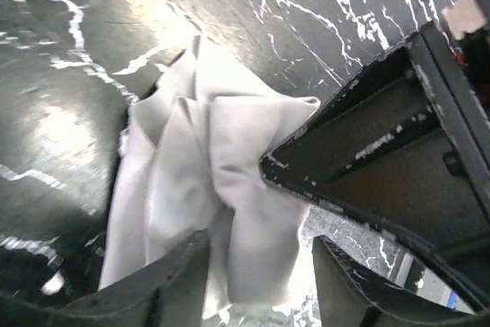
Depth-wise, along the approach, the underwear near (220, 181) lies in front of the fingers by 0.020 metres.
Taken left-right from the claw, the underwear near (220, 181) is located 0.018 metres to the left.
